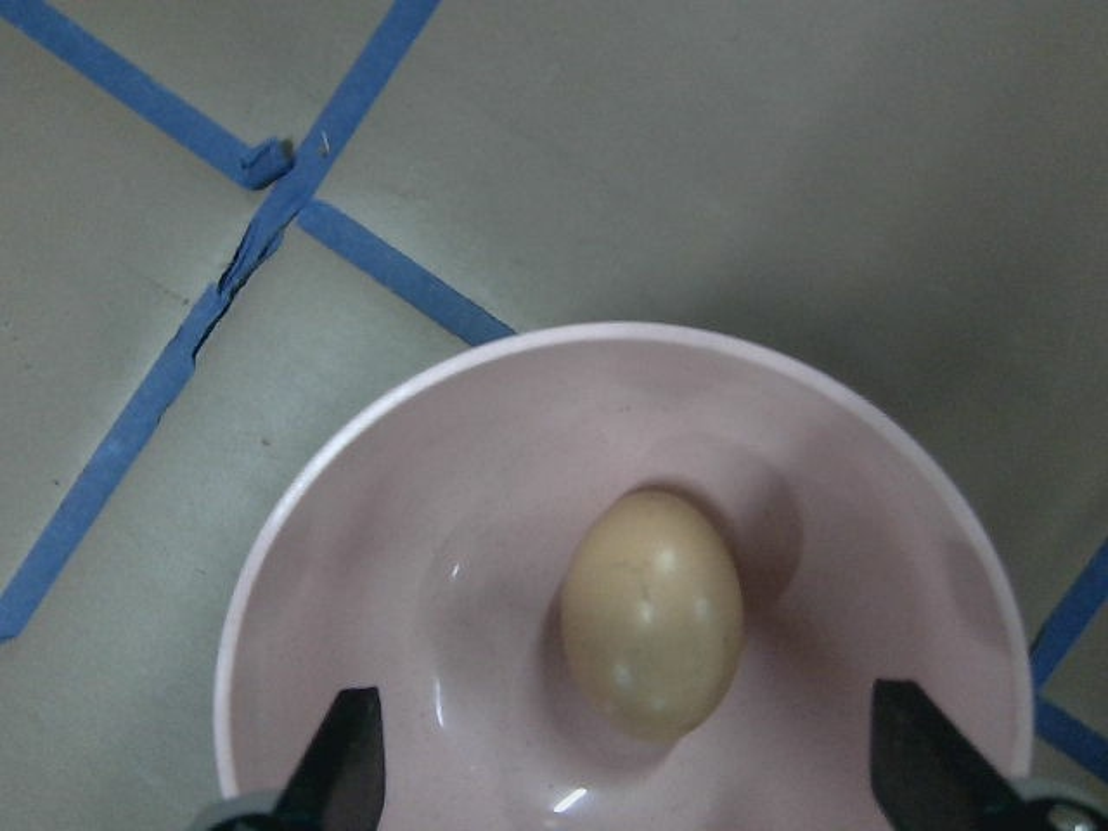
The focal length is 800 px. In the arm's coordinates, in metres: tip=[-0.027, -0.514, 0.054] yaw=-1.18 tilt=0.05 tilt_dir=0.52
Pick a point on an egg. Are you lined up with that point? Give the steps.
Egg: at (651, 610)
Spot straight below the gripper: (615, 673)
Error right in the picture: about 0.009 m
Error up in the picture: about 0.015 m
Picture right, in the arm's axes = (cos(yaw), sin(yaw)) = (cos(-1.18), sin(-1.18)) = (0.381, -0.925)
Picture up, in the arm's axes = (-sin(yaw), cos(yaw)) = (0.925, 0.381)
Move = error right * picture right + error up * picture up = 0.009 * (0.381, -0.925) + 0.015 * (0.925, 0.381) = (0.017, -0.003) m
Target = tip + move = (-0.027, -0.514) + (0.017, -0.003) = (-0.010, -0.517) m
Length of the move = sqrt(0.017^2 + (-0.003)^2) = 0.017 m
Lined up (within 0.02 m)? 0.017 < 0.02, so yes
